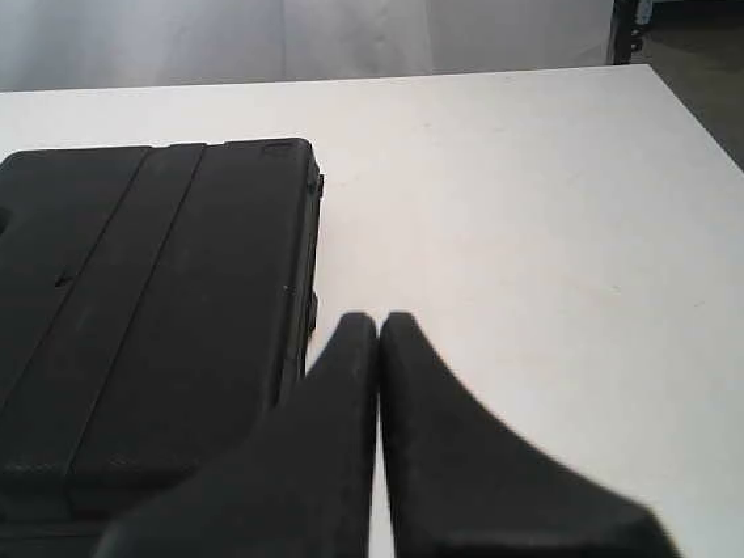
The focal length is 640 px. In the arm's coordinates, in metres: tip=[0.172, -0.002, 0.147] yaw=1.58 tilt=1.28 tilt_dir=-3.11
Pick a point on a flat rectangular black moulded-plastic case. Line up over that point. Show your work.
Flat rectangular black moulded-plastic case: pixel (122, 297)
Going straight down, the gripper lands: below the picture
Gap right in the picture ≈ -0.127 m
Gap up in the picture ≈ 0.154 m
Picture right, in the arm's axes = (cos(yaw), sin(yaw)) = (cos(1.58), sin(1.58)) = (-0.009, 1.000)
Picture up, in the arm's axes = (-sin(yaw), cos(yaw)) = (-1.000, -0.009)
Move = gap right · picture right + gap up · picture up = -0.127 · (-0.009, 1.000) + 0.154 · (-1.000, -0.009) = (-0.153, -0.128) m
New position = tip + move = (0.172, -0.002) + (-0.153, -0.128) = (0.019, -0.130) m
Length of the move = √((-0.153)² + (-0.128)²) = 0.199 m
Already lined up (within 0.02 m)? 0.199 ≥ 0.02, so no
